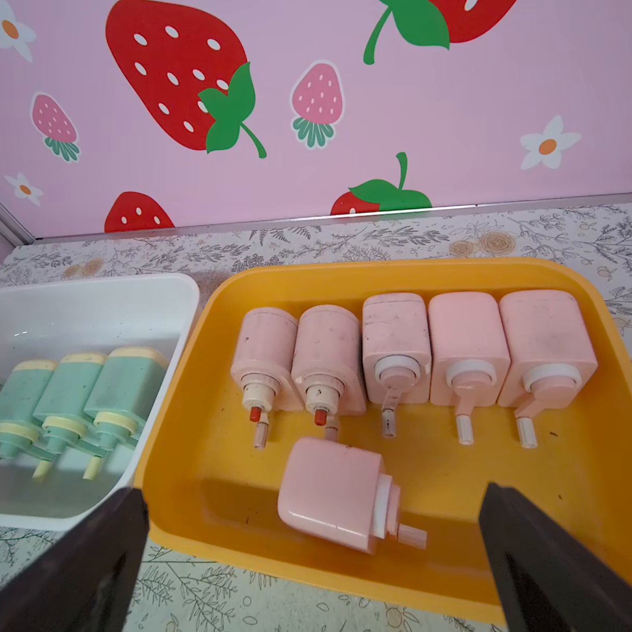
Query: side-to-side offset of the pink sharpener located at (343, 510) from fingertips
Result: right: 1.9 centimetres
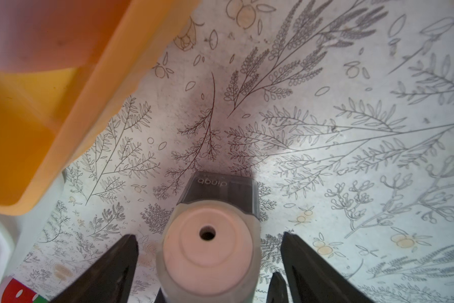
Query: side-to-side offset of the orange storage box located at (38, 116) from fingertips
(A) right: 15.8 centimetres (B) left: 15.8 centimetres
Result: (B)
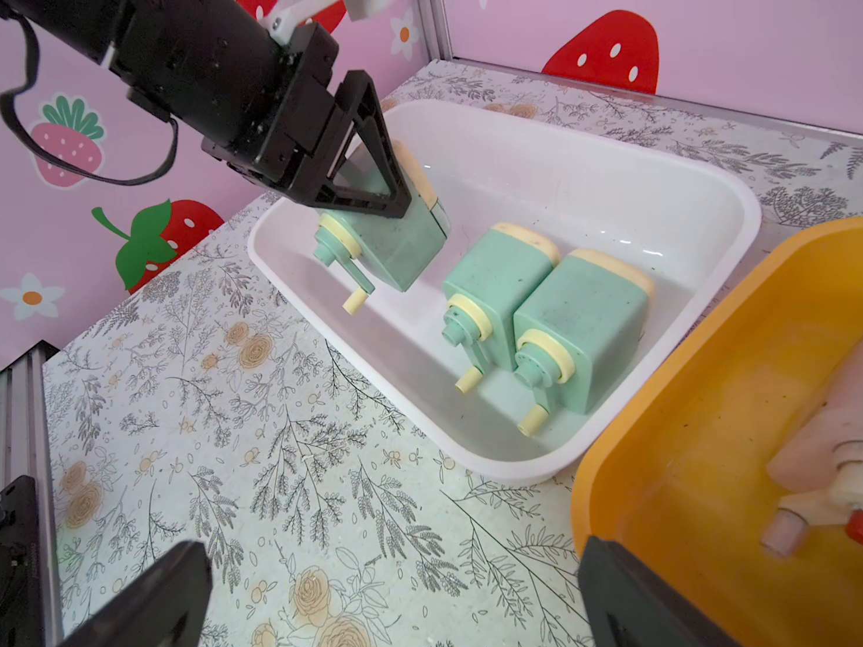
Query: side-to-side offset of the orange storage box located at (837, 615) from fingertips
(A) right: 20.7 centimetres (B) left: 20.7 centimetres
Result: (A)
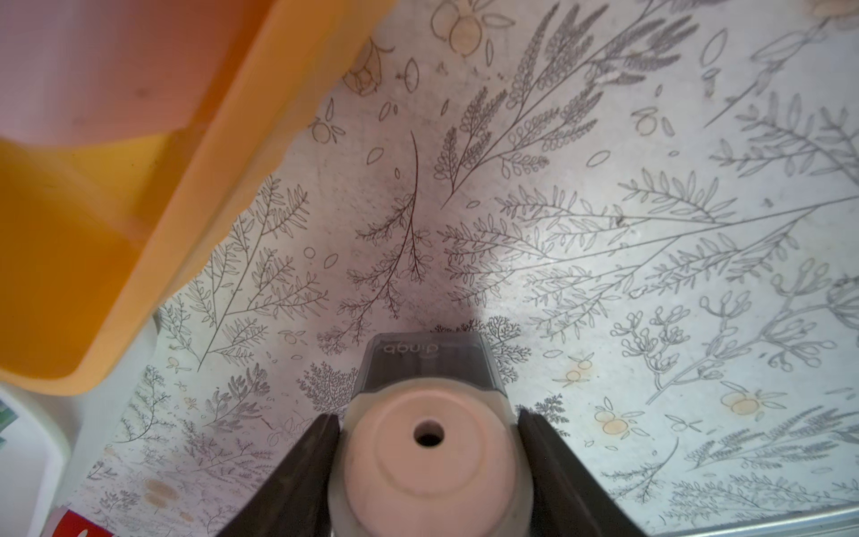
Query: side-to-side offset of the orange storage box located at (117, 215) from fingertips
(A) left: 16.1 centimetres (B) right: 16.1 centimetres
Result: (A)
